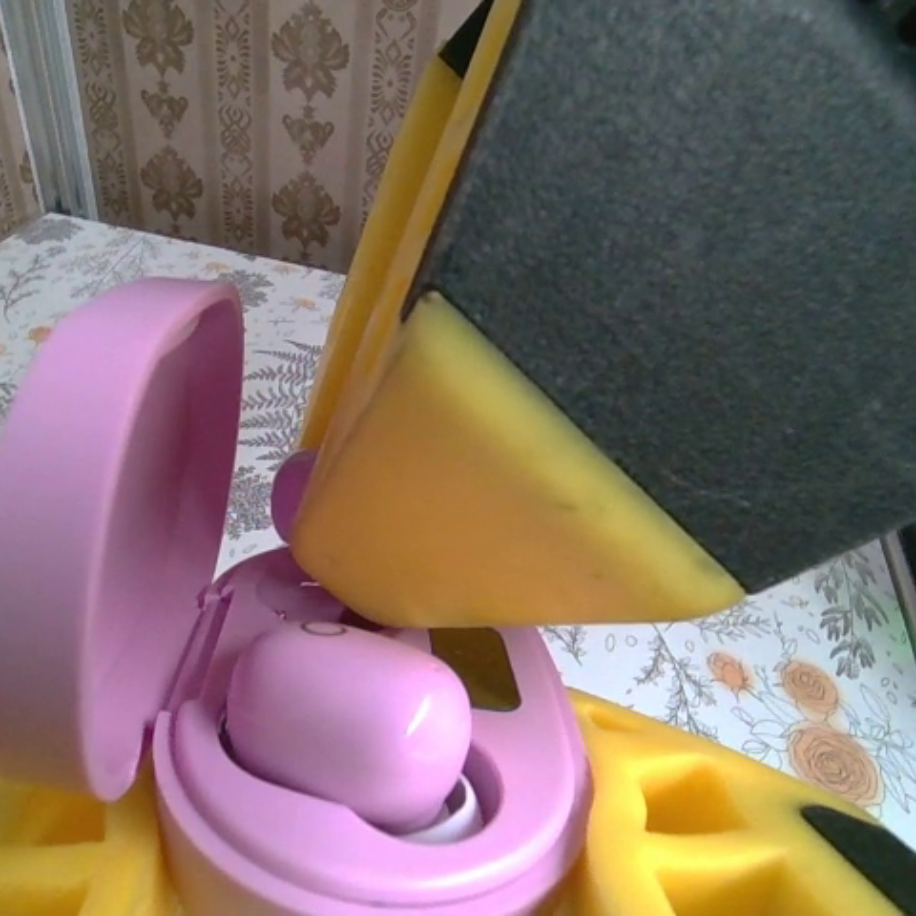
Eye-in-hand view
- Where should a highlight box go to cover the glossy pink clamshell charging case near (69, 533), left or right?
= left
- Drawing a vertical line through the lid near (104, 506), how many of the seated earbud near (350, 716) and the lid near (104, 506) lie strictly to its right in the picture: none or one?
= one
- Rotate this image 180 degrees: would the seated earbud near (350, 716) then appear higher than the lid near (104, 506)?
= yes
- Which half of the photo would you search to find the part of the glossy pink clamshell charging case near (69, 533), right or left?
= left
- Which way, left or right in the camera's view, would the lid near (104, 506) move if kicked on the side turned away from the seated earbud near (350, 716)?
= right
